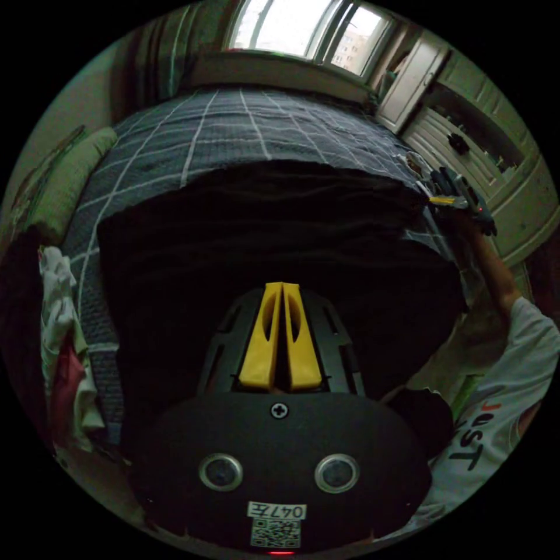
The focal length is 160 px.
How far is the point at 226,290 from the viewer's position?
0.178 metres

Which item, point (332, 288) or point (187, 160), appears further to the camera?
point (187, 160)

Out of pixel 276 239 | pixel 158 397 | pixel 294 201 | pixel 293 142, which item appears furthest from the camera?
pixel 293 142

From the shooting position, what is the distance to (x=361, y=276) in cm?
24.6

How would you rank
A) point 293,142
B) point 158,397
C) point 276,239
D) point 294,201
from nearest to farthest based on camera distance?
point 158,397, point 276,239, point 294,201, point 293,142

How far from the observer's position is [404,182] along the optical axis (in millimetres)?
582

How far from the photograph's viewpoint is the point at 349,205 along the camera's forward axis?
0.321m

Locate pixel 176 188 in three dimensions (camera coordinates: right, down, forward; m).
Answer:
(-0.212, -0.194, 0.257)

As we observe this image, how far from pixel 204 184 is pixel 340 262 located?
281 mm

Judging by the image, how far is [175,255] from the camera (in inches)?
6.53

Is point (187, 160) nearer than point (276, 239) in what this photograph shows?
No

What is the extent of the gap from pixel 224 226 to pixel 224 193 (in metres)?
0.089

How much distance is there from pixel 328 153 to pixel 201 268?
58.2 cm

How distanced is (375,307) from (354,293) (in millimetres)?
49

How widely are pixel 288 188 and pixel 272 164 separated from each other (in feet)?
0.324

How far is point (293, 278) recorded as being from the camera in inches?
8.17

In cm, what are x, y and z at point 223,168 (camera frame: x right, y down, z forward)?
(-12.7, -25.3, 29.2)

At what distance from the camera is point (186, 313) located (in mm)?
156

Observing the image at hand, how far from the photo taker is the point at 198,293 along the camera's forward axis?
6.52 inches

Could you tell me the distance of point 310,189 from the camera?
307 mm

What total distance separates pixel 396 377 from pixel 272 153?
575 mm

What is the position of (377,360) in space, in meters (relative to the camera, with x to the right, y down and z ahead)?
(0.149, 0.118, 0.212)

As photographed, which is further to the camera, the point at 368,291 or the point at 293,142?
the point at 293,142
